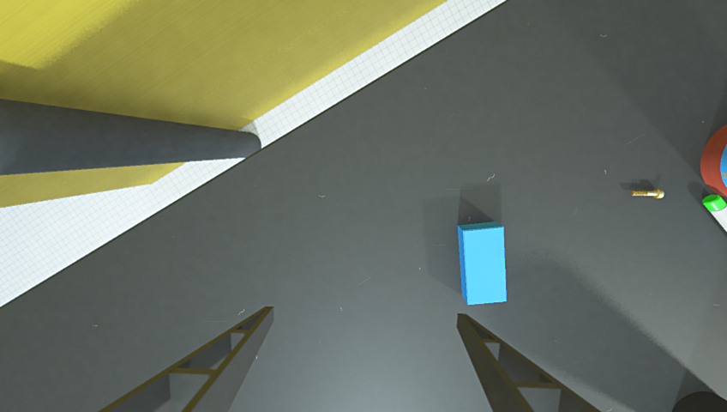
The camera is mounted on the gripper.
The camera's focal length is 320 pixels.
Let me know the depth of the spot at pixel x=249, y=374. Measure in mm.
302 mm
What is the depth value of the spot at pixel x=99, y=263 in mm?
287 mm
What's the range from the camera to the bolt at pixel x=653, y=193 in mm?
254 mm
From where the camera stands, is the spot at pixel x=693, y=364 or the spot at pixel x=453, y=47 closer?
The spot at pixel x=453, y=47
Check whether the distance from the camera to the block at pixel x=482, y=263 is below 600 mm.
Yes
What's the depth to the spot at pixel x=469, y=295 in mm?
261 mm
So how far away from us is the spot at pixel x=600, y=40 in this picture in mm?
241 mm
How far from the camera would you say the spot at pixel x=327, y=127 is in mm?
259 mm
